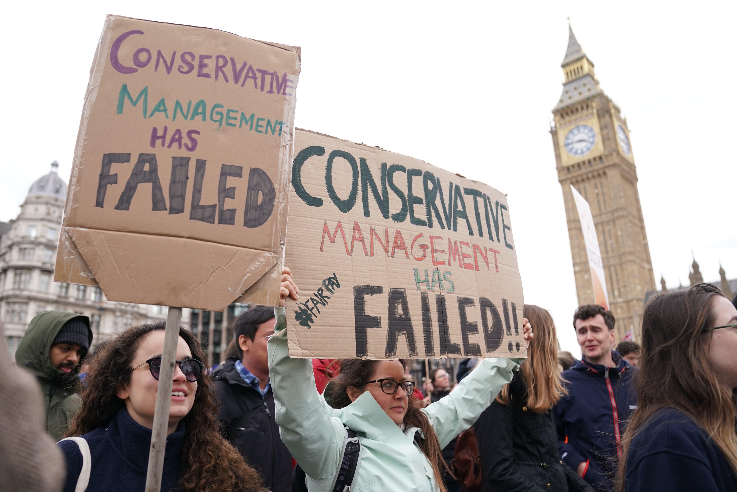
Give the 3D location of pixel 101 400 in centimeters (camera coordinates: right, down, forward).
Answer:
(-105, 61, 200)

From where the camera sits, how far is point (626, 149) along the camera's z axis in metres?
59.2

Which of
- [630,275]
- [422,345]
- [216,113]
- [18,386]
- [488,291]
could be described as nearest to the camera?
[18,386]

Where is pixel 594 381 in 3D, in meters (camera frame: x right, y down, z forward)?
(1.72, 1.03, 3.86)

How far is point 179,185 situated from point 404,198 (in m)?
1.23

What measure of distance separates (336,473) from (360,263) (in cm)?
92

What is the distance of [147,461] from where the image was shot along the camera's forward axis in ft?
6.14

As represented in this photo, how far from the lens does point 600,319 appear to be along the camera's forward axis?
419 cm

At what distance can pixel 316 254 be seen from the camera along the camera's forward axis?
2.21m

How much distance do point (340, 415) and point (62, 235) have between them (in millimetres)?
1462

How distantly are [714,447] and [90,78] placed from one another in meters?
2.56

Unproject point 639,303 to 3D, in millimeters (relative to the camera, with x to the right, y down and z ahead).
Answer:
(29288, 6236, 54844)

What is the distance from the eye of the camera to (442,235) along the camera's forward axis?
281 centimetres

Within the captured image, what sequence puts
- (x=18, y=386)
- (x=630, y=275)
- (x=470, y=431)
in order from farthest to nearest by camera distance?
(x=630, y=275) > (x=470, y=431) > (x=18, y=386)

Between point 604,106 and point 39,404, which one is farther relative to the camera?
point 604,106

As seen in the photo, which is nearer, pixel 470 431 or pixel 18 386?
pixel 18 386

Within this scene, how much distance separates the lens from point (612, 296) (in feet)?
187

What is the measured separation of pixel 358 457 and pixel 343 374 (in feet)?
1.73

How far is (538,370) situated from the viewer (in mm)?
3250

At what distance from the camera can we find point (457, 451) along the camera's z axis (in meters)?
3.49

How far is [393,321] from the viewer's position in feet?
7.74

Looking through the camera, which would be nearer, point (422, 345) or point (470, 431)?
point (422, 345)

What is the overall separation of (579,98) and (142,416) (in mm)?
62192
